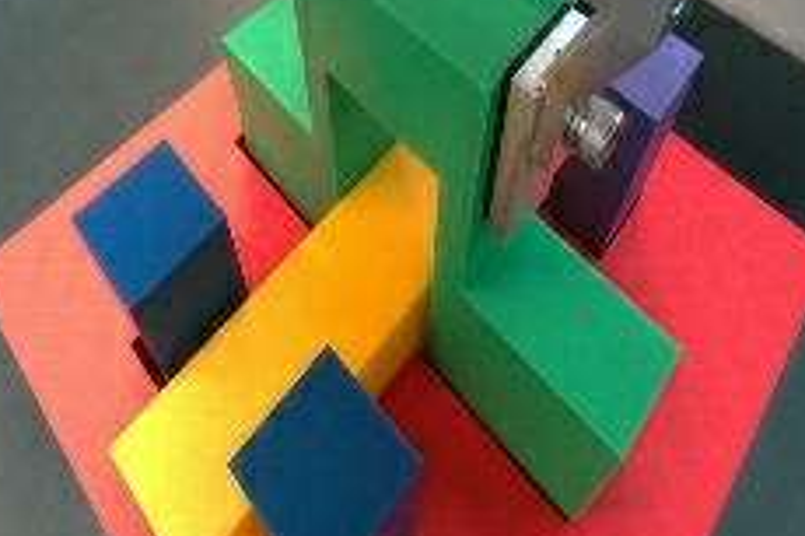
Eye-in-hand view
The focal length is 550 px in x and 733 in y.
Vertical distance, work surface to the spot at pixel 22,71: 0.0 cm
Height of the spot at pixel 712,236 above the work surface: 5.5 cm
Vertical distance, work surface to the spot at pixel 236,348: 8.2 cm
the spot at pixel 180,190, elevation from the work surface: 10.8 cm
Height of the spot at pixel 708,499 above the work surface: 5.5 cm
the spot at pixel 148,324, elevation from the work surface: 9.9 cm
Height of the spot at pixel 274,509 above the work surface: 10.9 cm
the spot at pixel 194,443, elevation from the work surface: 8.2 cm
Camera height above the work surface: 22.8 cm
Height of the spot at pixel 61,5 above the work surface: 0.0 cm
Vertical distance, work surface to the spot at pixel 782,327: 5.5 cm
